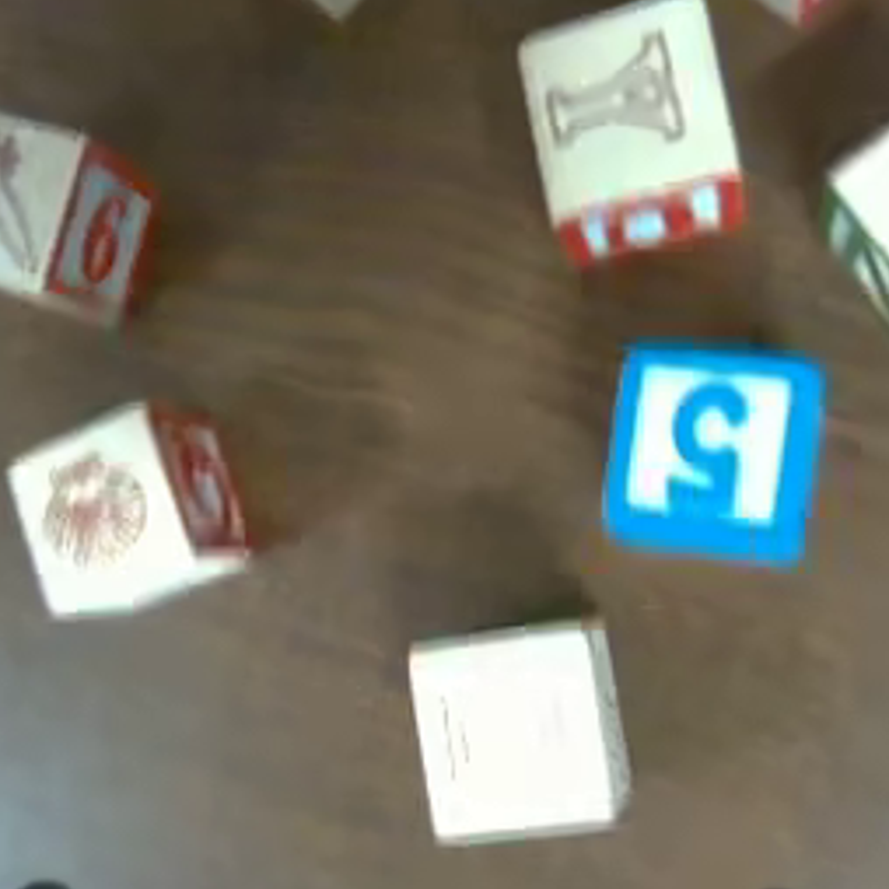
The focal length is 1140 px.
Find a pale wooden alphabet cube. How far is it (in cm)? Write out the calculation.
Position in the image: (127, 502)
Edges: (29, 547), (228, 470)
Span in pixels = √((228 − 29)² + (547 − 470)²) = 213 px
Actual span ≈ 4.0 cm
Depth = focal length × actual span / span in pixels = 1140 × 4.0 / 213 = 21.4 cm
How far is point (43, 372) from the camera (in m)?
0.24
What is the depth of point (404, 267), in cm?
22.2
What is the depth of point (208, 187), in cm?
23.5
